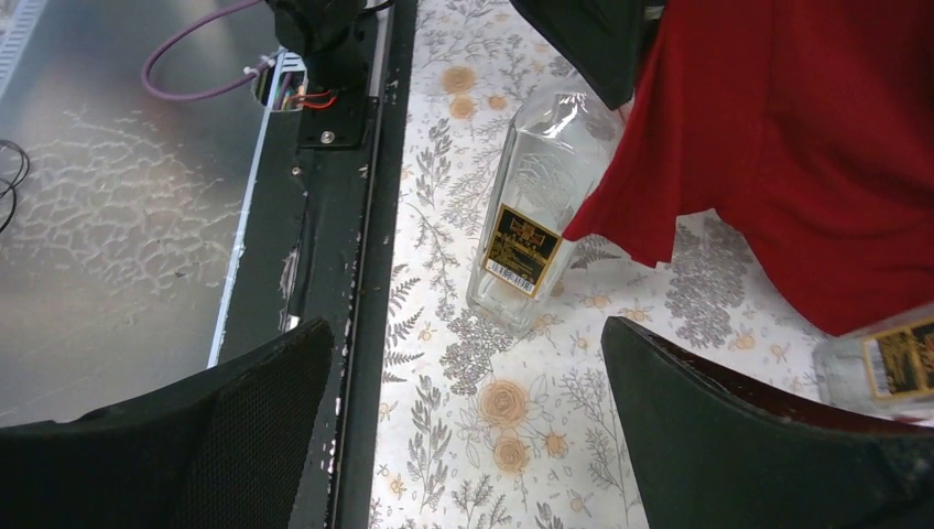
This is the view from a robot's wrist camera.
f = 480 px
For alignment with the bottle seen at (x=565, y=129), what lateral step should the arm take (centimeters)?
Right: 5.2 centimeters
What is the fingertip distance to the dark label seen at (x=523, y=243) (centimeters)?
17.4 centimeters
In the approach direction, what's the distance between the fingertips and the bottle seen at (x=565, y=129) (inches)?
5.6 inches
